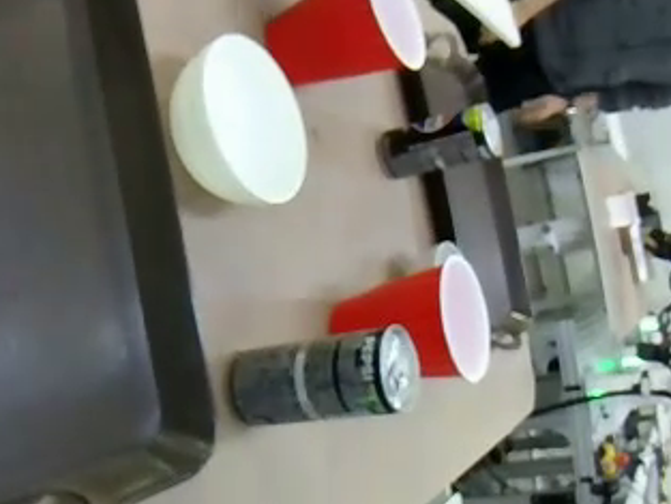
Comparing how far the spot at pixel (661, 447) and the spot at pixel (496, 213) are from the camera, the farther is the spot at pixel (661, 447).
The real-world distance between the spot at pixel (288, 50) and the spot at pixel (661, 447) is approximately 274.9 cm.
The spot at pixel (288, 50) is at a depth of 63.4 cm.
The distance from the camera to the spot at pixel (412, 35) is 62.3 cm.
